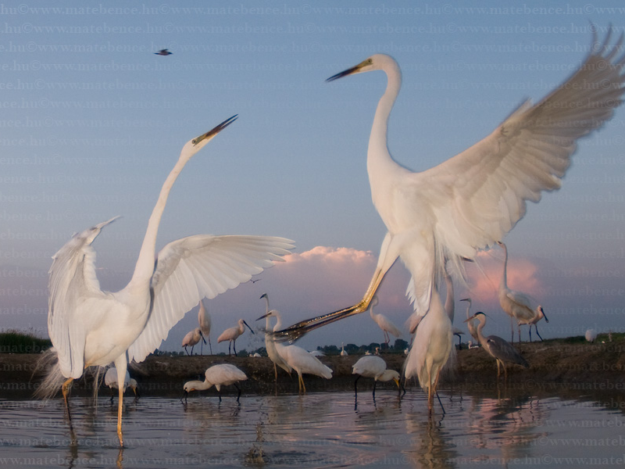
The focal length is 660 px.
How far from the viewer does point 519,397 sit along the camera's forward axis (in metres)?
11.3

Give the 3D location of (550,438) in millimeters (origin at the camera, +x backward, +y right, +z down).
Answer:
(-7027, 2552, 2183)

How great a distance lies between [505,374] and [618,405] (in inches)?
199

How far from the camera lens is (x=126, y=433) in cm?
830

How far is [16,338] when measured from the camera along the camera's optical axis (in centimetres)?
1824

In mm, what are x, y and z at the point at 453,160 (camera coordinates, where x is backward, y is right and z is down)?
(-5749, 1235, -646)

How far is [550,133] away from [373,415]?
5662mm

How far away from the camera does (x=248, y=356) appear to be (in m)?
17.5

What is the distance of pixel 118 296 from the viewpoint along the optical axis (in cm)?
725

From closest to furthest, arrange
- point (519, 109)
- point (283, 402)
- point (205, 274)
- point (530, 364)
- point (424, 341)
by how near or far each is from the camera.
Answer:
1. point (519, 109)
2. point (205, 274)
3. point (424, 341)
4. point (283, 402)
5. point (530, 364)

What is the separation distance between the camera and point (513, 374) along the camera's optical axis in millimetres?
14982

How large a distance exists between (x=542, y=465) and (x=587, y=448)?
3.08 feet

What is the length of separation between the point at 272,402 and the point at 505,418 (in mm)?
4972

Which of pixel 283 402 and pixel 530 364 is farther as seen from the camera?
pixel 530 364

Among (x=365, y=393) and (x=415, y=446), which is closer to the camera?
(x=415, y=446)

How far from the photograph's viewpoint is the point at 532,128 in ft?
18.5

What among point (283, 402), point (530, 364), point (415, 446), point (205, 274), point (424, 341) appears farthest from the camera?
point (530, 364)

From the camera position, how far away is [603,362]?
12422 millimetres

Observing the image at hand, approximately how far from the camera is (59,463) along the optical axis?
6.28 m

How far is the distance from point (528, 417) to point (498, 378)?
5.79 m

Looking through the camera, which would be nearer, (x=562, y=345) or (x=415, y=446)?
(x=415, y=446)

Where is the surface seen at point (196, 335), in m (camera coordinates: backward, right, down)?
(-18.58, -3.26, 2.85)

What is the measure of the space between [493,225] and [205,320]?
47.9 feet
